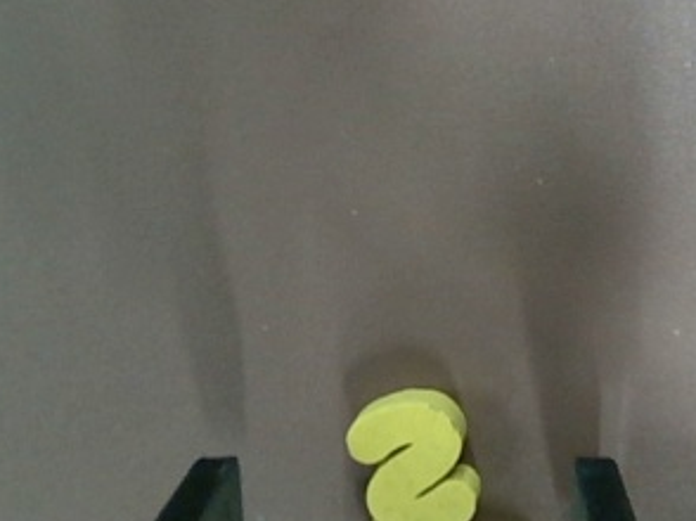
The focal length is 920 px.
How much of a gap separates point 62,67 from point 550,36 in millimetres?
88

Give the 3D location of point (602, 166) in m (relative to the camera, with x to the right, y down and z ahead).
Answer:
(0.042, -0.016, 0.149)

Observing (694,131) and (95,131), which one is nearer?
(694,131)

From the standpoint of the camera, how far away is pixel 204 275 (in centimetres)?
17.2

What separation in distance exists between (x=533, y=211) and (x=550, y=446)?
4.2cm

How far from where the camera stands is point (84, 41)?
168 millimetres

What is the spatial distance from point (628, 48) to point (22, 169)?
11.2 cm

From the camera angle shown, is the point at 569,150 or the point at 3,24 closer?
the point at 569,150

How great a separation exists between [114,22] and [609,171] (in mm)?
91

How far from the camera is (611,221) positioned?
15.0 centimetres

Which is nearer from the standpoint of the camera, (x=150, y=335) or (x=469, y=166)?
(x=469, y=166)

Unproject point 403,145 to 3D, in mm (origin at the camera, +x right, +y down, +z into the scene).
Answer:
(10, -20, 157)

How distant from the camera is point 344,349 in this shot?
168mm

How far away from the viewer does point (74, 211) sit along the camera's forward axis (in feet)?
0.578

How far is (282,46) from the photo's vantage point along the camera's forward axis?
0.159m

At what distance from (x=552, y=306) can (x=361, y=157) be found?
0.042 meters

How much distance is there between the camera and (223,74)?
16.3 centimetres

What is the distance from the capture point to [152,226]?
173 millimetres

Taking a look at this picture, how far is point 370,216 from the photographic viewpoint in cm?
16.1

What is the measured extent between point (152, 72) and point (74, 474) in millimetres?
79

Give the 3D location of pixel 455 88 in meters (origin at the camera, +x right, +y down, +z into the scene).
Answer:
(0.018, -0.029, 0.153)
